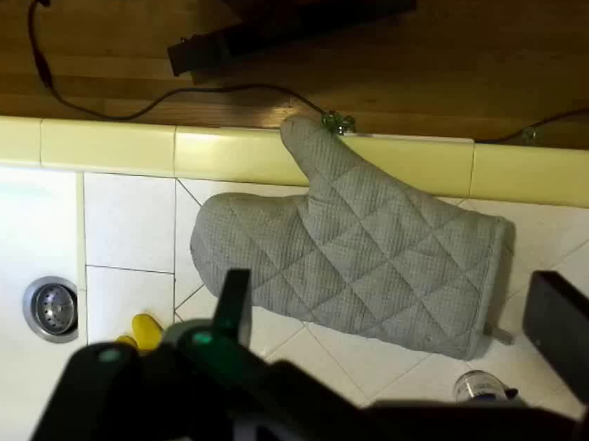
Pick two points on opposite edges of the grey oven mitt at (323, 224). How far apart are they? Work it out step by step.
Physical size ≈ 27.9 cm
Endpoints: (219, 194), (496, 275)
Size in the image = √((496 - 219)² + (275 - 194)²) = 289 px
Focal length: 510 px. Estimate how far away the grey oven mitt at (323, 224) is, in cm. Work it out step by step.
Distance from the camera = focal length · physical size / size in the image = 510 · 27.9 / 289 = 49.2 cm
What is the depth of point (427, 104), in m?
1.305
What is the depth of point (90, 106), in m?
1.484
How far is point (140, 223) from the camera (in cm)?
57.6
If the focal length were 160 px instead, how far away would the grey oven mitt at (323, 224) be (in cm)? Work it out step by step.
Distance from the camera = focal length · physical size / size in the image = 160 · 27.9 / 289 = 15.4 cm
